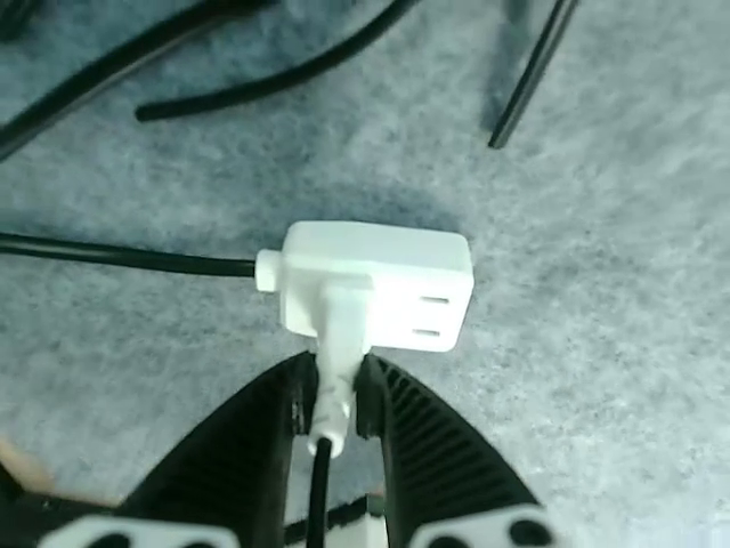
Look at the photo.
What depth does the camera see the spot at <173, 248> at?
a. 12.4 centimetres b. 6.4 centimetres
a.
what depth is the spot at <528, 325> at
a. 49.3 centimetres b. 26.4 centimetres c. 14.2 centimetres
c.
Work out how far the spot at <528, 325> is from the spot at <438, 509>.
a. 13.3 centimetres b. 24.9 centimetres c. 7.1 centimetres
c.
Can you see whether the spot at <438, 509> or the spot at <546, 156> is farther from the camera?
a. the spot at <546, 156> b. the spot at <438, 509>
a.
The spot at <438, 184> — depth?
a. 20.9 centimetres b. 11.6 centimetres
b.
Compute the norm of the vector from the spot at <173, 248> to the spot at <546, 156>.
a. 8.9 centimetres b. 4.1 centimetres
a.
